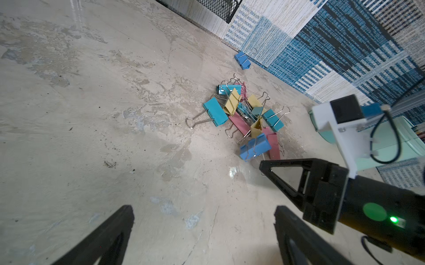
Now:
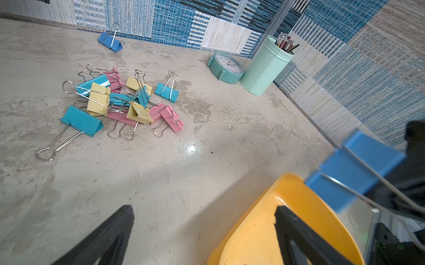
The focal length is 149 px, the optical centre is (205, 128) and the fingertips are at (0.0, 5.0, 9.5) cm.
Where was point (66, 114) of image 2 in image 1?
[207, 101]
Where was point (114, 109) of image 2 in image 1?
[236, 114]
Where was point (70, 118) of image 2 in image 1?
[210, 106]
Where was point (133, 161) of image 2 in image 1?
[236, 163]
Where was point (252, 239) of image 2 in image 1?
out of view
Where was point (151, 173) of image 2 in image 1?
[245, 181]
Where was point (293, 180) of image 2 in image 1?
out of view
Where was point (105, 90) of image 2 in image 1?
[238, 97]
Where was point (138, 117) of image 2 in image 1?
[259, 131]
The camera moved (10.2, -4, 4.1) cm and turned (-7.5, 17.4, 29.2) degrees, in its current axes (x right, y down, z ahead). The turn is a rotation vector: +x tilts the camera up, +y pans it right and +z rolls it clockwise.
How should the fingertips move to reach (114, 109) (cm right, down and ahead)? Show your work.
Same point in image 1: (236, 114)
Lens distortion: small
Without the rotation = (236, 114) rotated by (7.5, -17.4, -29.2) degrees = (176, 93)
Shift in x = 176 - 114 = 62 px
Pixels from centre = 176 - 205 = -29 px
Depth = (focal length * move right - pixels from centre * move ahead) / shift = (149 * 10.2 - (-29) * 4.1) / 62 = (1519.8 - (-118.9)) / 62 = 1638.7 / 62 = 26.4 cm
Right of the camera ≈ -16.1 cm
Down from the camera ≈ -3.1 cm
From the fingertips = (right, down, depth) - fingertips = (-16.1, -3.1, 26.4) - (0.0, 5.0, 9.5) = (-16.1, -8.1, 16.9) cm
Between the fingers? no
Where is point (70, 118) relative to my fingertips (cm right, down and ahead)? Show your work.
Same point in image 1: (210, 106)
Lens distortion: small
Without the rotation = (210, 106) rotated by (7.5, -17.4, -29.2) degrees = (147, 97)
Shift in x = 147 - 70 = 77 px
Pixels from centre = 147 - 205 = -58 px
Depth = (focal length * move right - pixels from centre * move ahead) / shift = (149 * 10.2 - (-58) * 4.1) / 77 = (1519.8 - (-237.8)) / 77 = 1757.6 / 77 = 22.8 cm
Right of the camera = (x - centre x) * depth / focal length = (70 - 205) * 22.8 / 149 = -20.7 cm
Down from the camera = (y - centre y) * depth / focal length = (118 - 128) * 22.8 / 149 = -1.5 cm
From the fingertips = (right, down, depth) - fingertips = (-20.7, -1.5, 22.8) - (0.0, 5.0, 9.5) = (-20.7, -6.5, 13.3) cm
Between the fingers? no
